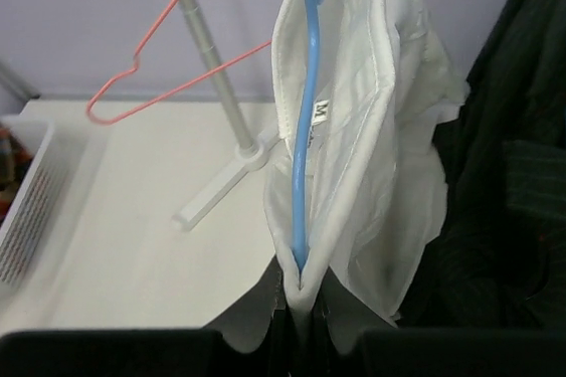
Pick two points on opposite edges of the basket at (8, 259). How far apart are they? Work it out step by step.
True size ≈ 31.0 cm
Edges: (13, 290), (36, 120)
Size in pixels = √((36 − 13)² + (290 − 120)²) = 172 px
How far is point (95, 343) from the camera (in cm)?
3.3
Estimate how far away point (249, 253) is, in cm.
63.5
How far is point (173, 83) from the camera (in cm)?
83.2
